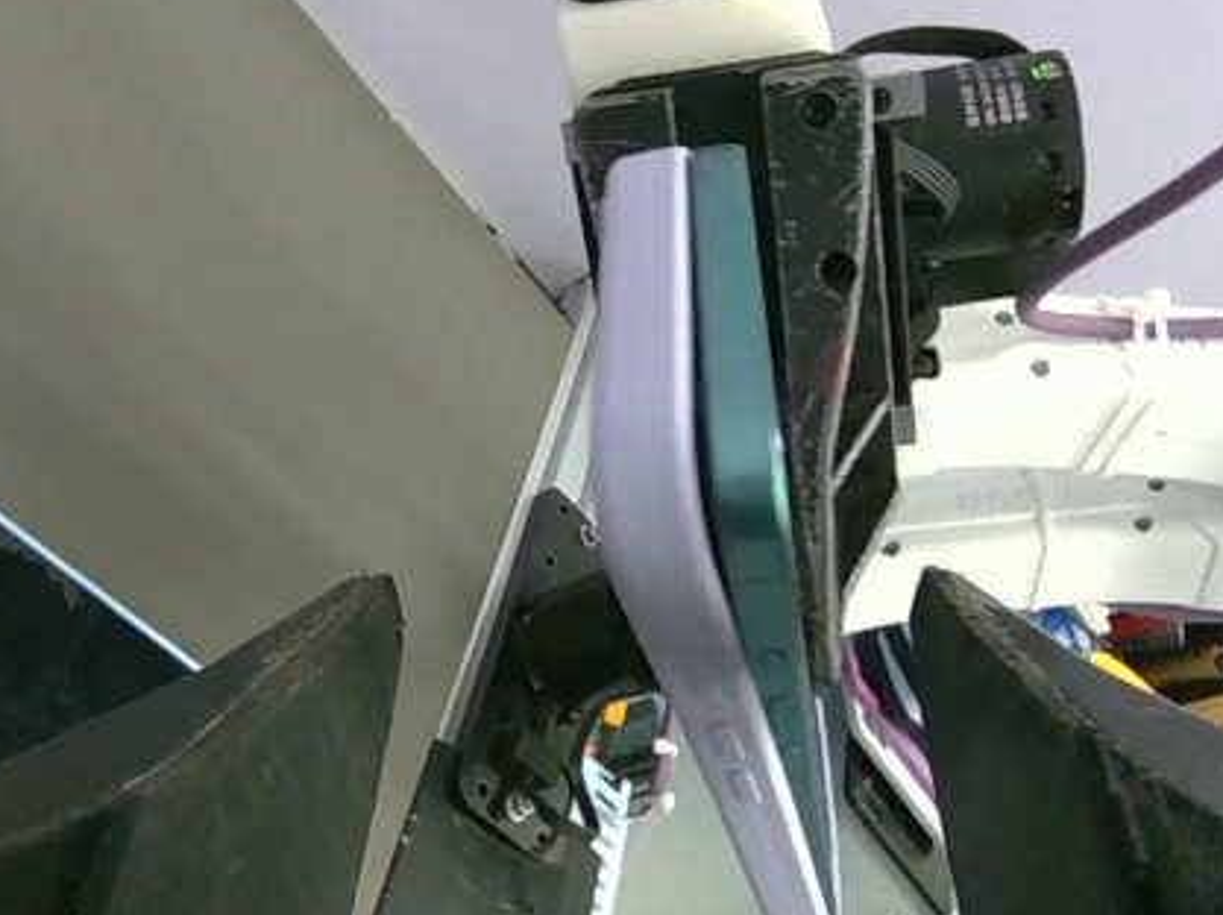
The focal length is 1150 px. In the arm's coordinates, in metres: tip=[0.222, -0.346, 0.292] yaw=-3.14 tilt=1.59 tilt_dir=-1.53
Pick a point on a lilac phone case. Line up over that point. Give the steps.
Lilac phone case: at (676, 541)
Where the gripper would land: (650, 601)
Error right in the picture ≈ -0.016 m, ignoring height (the point only appears right of the landing spot because of the viewpoint)
Error up in the picture ≈ -0.009 m, ignoring height (the point only appears above the landing spot because of the viewpoint)
Picture right, in the arm's axes = (cos(yaw), sin(yaw)) = (cos(-3.14), sin(-3.14)) = (-1.000, -0.002)
Picture up, in the arm's axes = (-sin(yaw), cos(yaw)) = (0.002, -1.000)
Move = error right × picture right + error up × picture up = -0.016 × (-1.000, -0.002) + (-0.009) × (0.002, -1.000) = (0.016, 0.009) m
Goal = tip + move = (0.222, -0.346) + (0.016, 0.009) = (0.238, -0.337) m
Distance to move = √(0.016² + 0.009²) = 0.018 m
Lined up to begin with (within 0.02 m)? 0.018 < 0.02, so yes
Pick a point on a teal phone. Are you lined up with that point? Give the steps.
Teal phone: at (766, 517)
Where the gripper would land: (650, 601)
Error right in the picture ≈ -0.010 m, ignoring height (the point only appears right of the landing spot because of the viewpoint)
Error up in the picture ≈ -0.006 m, ignoring height (the point only appears above the landing spot because of the viewpoint)
Picture right, in the arm's axes = (cos(yaw), sin(yaw)) = (cos(-3.14), sin(-3.14)) = (-1.000, -0.002)
Picture up, in the arm's axes = (-sin(yaw), cos(yaw)) = (0.002, -1.000)
Move = error right × picture right + error up × picture up = -0.010 × (-1.000, -0.002) + (-0.006) × (0.002, -1.000) = (0.010, 0.006) m
Goal = tip + move = (0.222, -0.346) + (0.010, 0.006) = (0.232, -0.340) m
Distance to move = √(0.010² + 0.006²) = 0.012 m
Lined up (within 0.02 m)? 0.012 < 0.02, so yes
